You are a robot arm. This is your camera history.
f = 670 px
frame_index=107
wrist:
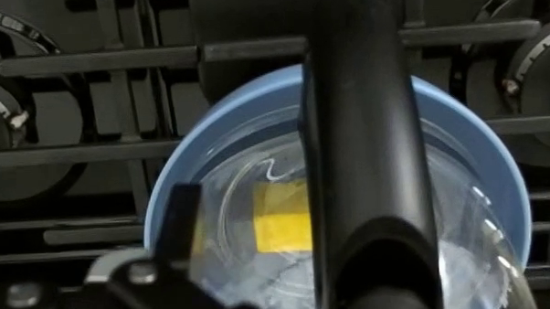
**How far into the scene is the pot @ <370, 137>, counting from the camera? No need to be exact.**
7 inches

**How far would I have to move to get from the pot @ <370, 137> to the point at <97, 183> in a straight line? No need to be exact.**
10 inches

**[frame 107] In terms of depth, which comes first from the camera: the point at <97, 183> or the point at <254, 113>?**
The point at <254, 113>

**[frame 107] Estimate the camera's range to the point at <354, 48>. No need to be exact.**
8 inches

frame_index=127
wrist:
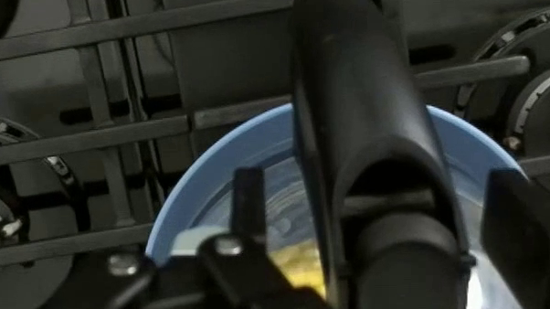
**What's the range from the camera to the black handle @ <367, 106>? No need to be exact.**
6 inches

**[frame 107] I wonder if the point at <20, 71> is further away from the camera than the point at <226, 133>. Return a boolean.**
True

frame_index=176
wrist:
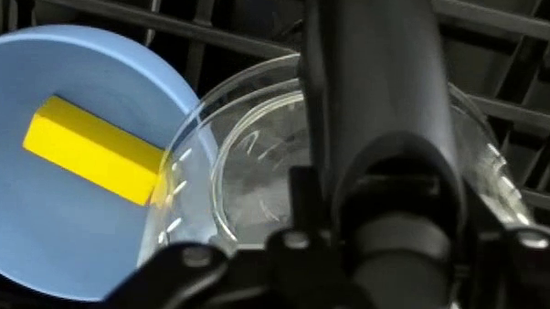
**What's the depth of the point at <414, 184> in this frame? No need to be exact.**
6 inches

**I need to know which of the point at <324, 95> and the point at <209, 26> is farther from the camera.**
The point at <209, 26>

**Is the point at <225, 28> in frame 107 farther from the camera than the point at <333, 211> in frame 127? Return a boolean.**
True

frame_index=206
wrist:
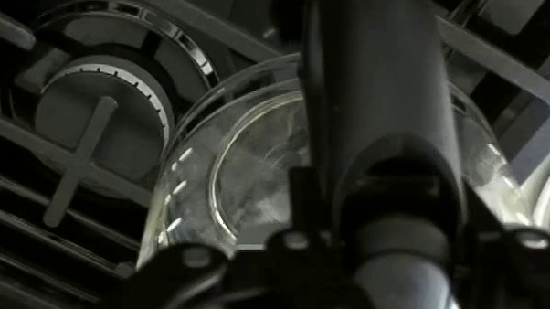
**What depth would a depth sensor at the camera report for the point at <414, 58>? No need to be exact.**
6 inches

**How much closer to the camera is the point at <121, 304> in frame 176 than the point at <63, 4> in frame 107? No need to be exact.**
10 inches

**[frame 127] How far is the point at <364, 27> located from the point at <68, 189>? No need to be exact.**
9 inches

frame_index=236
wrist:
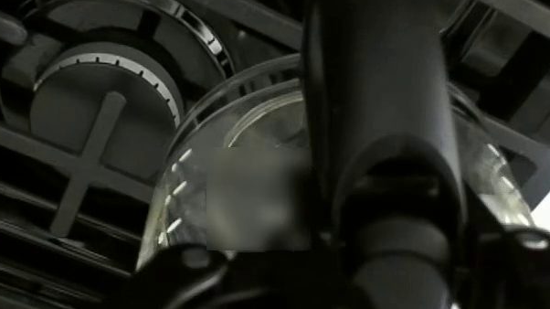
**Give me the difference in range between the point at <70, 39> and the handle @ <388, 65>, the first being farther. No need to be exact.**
7 inches

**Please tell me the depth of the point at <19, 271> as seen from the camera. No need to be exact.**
15 inches

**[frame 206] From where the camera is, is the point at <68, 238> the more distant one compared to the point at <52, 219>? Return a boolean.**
True

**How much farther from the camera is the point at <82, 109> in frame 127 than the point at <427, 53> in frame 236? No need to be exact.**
8 inches

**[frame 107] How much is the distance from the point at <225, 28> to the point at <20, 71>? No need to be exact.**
4 inches

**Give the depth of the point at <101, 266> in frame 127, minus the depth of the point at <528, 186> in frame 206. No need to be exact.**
-10 inches

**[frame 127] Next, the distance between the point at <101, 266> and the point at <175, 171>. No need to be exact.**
9 inches

